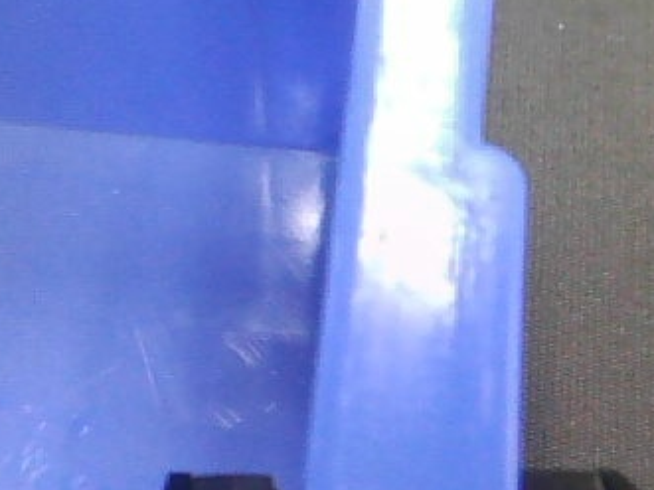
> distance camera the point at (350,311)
It's 104 millimeters away.
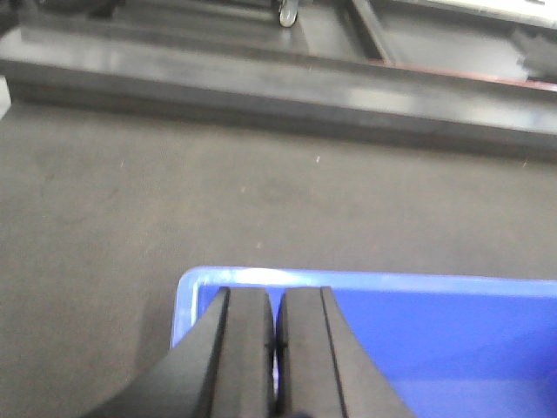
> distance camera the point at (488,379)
It's 504 millimeters away.
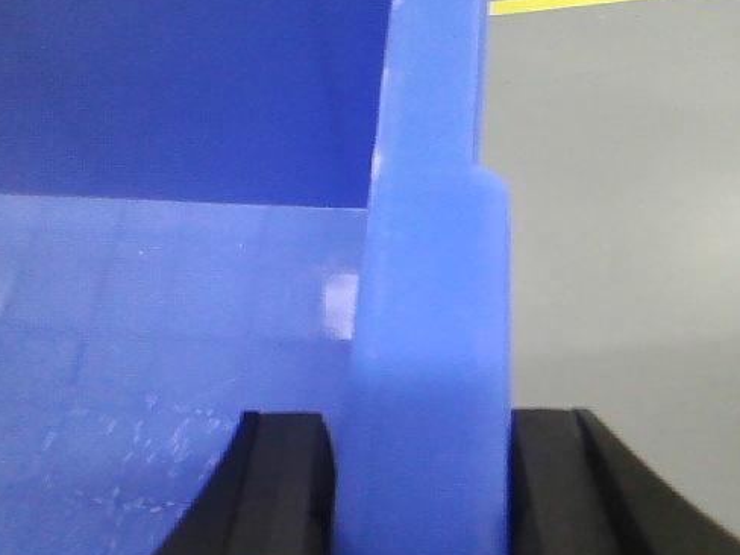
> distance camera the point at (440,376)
It's 107 millimeters away.
